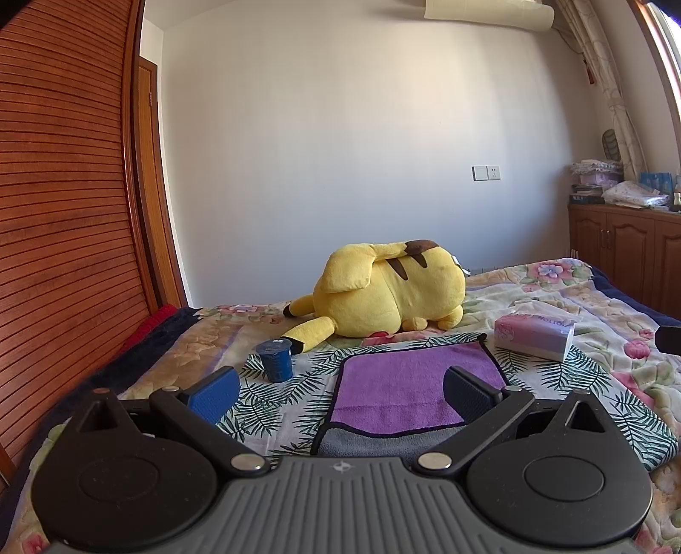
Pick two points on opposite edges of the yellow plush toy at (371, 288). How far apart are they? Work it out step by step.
Real size ≈ 21.9 cm
Edges: (364, 243), (378, 331)
Size in the image = √((378 - 364)² + (331 - 243)²) = 89 px
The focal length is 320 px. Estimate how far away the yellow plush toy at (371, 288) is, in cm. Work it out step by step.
Depth = focal length · real size / size in the image = 320 · 21.9 / 89 = 78.7 cm
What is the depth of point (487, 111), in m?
1.51
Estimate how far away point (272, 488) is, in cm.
5.2
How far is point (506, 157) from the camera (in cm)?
158.5
